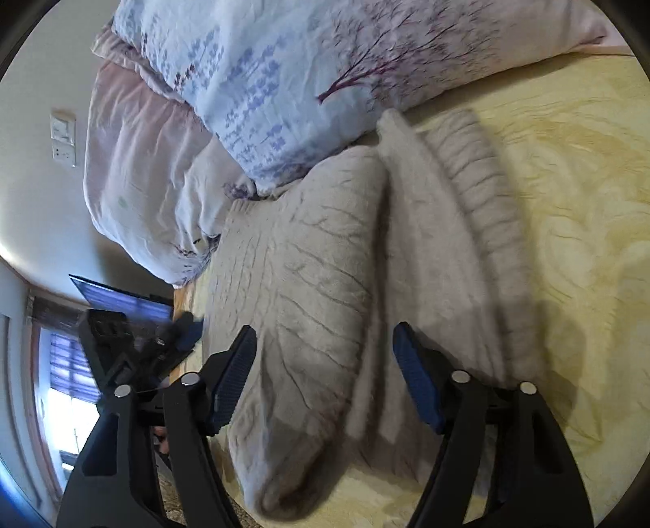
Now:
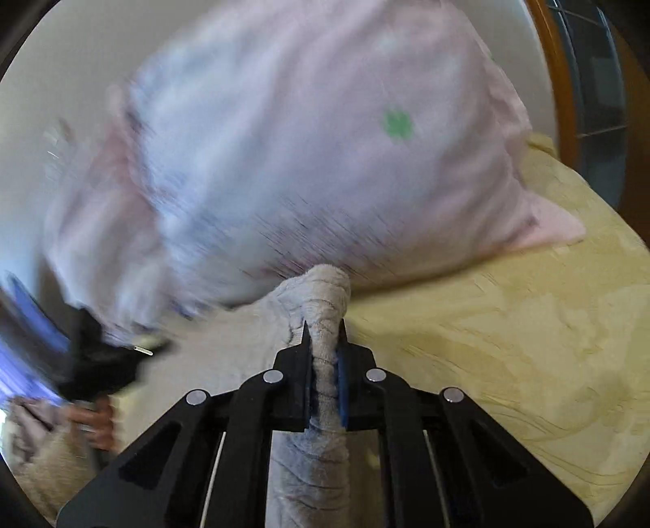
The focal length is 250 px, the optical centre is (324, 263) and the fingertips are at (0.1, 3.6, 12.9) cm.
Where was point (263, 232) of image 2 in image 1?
[315, 35]
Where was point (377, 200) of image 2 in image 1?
out of view
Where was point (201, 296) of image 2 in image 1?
[266, 158]
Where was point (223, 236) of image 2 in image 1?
[266, 65]
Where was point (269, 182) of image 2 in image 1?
out of view
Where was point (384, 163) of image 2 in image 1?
out of view
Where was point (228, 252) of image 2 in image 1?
[277, 81]
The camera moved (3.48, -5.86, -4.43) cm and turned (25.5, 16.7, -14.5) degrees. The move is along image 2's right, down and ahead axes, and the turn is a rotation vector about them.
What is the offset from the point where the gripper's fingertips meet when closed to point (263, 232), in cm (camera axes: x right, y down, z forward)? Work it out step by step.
Match in image 1: (315, 35)
Lens distortion: too large to triangulate
Depth by eye ≈ 19.8 cm
Right of the camera ≈ -5.0 cm
Down from the camera ≈ -2.6 cm
Offset = (right, down, depth) - fingertips = (-5.0, -2.6, 19.8) - (0.1, 3.6, 12.9) = (-5.1, -6.2, 6.9) cm
Between the fingers? no
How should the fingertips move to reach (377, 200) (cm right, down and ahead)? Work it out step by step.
Match in image 1: out of view, so can't triangulate
Depth by eye ≈ 16.6 cm
Right of the camera ≈ 3.6 cm
Down from the camera ≈ -4.4 cm
Offset = (right, down, depth) - fingertips = (3.6, -4.4, 16.6) - (0.1, 3.6, 12.9) = (3.5, -8.0, 3.7) cm
Between the fingers? no
